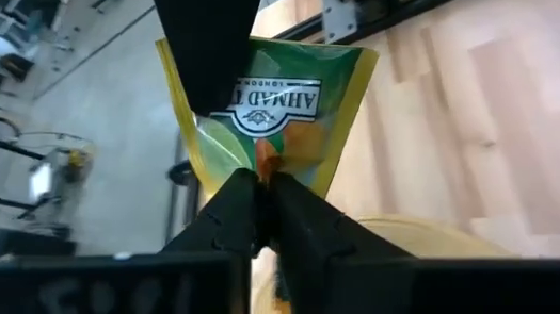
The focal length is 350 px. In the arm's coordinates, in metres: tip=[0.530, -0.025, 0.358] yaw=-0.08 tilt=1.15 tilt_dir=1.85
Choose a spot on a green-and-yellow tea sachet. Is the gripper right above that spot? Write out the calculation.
Green-and-yellow tea sachet: at (301, 100)
Going straight down, the gripper lands at: (266, 185)
Offset right in the picture ≈ 0.026 m
Offset up in the picture ≈ 0.007 m
Picture right, in the arm's axes = (cos(yaw), sin(yaw)) = (cos(-0.08), sin(-0.08)) = (0.997, -0.080)
Picture up, in the arm's axes = (-sin(yaw), cos(yaw)) = (0.080, 0.997)
Move = offset right × picture right + offset up × picture up = 0.026 × (0.997, -0.080) + 0.007 × (0.080, 0.997) = (0.026, 0.005) m
Goal = tip + move = (0.530, -0.025) + (0.026, 0.005) = (0.556, -0.020) m
Length of the move = √(0.026² + 0.005²) = 0.026 m
Lined up (within 0.02 m)? 0.026 ≥ 0.02, so no
